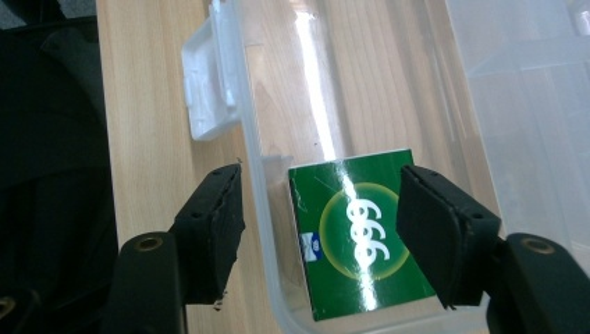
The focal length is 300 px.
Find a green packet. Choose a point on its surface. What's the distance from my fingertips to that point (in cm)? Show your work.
Where the fingertips would meet: pixel (318, 184), depth ≈ 11.2 cm
Green packet: pixel (365, 277), depth ≈ 16.5 cm
Ahead = object depth - fingertip depth = 16.5 - 11.2 = 5.3 cm
Right of the fingertips ≈ 3.0 cm
Down from the fingertips ≈ 5.4 cm
Distance = sqrt(ahead^2 + right^2 + down^2) = sqrt(5.3^2 + 3.0^2 + 5.4^2) = 8.1 cm
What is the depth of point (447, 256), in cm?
7.5
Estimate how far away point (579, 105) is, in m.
0.28
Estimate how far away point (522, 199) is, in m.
0.27
